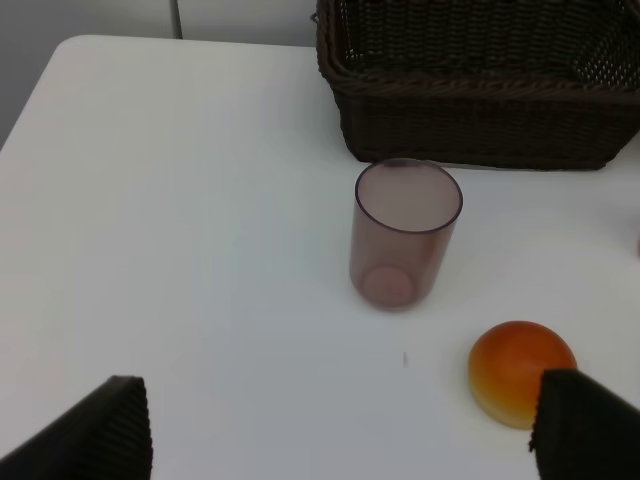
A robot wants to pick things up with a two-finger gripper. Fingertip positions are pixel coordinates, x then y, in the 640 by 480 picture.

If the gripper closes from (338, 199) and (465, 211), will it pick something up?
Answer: Yes

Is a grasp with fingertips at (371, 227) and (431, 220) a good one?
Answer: No

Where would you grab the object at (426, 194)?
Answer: [[338, 209], [467, 237]]

